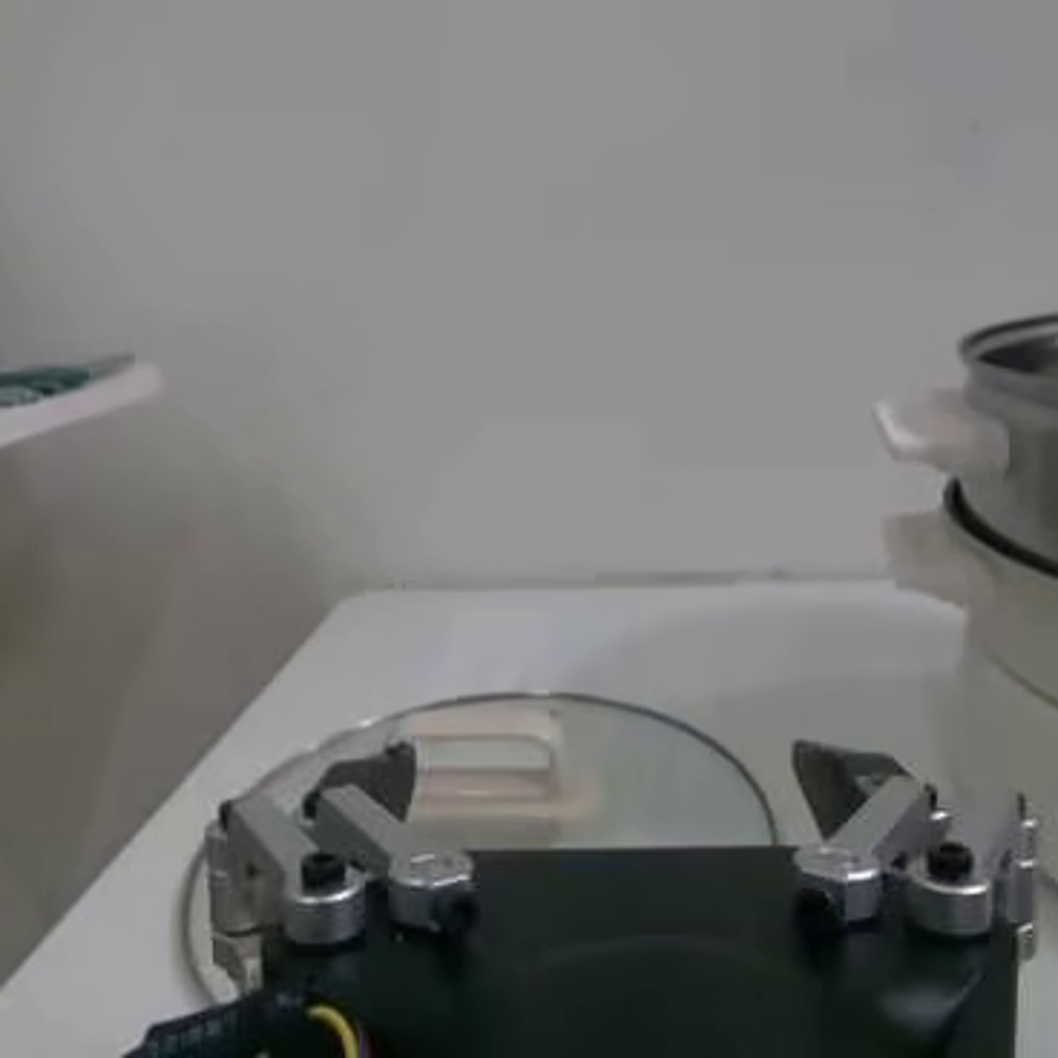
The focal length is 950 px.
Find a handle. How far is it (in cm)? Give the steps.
Pixel: (935, 432)
Endpoints: (881, 432), (1004, 432)
Apparent span = 1004 - 881 = 123 px
True span ≈ 4.8 cm
Distance from the camera = focal length · true span / apparent span = 950 · 4.8 / 123 = 37.1 cm
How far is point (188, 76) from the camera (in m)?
0.69
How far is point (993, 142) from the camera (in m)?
0.63
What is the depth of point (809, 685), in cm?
59.2
